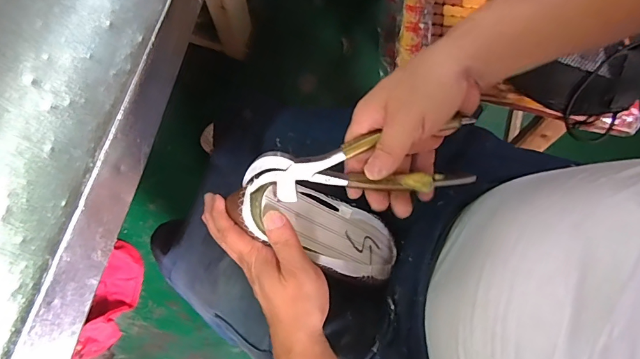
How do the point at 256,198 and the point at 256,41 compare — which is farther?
the point at 256,41

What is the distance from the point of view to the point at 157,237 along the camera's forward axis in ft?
2.002

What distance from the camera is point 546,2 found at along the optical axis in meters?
0.303

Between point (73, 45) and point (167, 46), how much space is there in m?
0.085

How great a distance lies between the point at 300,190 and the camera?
395 millimetres

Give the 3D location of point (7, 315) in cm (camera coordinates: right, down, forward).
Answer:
(-24.7, 10.8, 29.9)

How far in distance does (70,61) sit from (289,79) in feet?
2.367

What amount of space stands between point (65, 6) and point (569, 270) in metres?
0.469

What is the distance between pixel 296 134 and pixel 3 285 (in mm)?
328

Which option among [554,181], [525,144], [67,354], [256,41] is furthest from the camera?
[256,41]

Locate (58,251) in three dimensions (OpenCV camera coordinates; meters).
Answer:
(-0.214, 0.059, 0.310)

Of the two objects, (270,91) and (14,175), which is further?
(270,91)

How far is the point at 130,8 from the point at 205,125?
673 millimetres

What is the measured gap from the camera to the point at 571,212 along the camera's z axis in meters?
0.329

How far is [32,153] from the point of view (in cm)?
32.6

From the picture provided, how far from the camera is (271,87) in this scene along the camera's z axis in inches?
40.48

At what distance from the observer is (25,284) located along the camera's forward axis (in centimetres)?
30.5

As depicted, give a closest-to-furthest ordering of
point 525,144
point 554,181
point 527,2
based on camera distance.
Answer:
point 527,2 < point 554,181 < point 525,144

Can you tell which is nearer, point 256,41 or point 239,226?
point 239,226

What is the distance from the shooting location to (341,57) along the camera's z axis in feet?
3.355

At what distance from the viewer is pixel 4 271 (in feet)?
1.006

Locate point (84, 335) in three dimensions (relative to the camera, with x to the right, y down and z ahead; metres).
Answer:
(-0.534, 0.353, 0.871)

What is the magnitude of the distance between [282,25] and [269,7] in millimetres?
62
